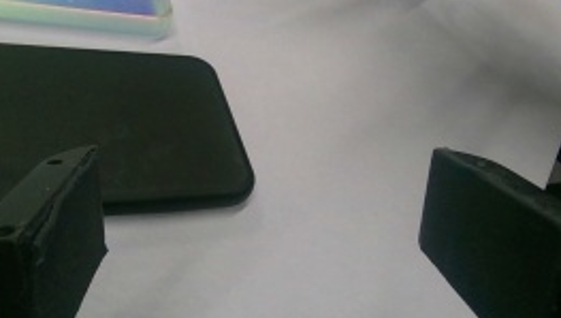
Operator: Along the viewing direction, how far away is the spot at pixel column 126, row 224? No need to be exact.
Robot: 16 cm
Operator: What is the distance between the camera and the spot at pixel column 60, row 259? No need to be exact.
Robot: 7 cm
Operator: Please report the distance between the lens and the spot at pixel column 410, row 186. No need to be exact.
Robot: 25 cm
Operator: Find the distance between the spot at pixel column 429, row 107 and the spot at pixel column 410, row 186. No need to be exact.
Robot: 7 cm
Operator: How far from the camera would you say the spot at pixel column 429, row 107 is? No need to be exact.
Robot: 30 cm
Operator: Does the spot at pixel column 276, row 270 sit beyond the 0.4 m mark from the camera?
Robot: no
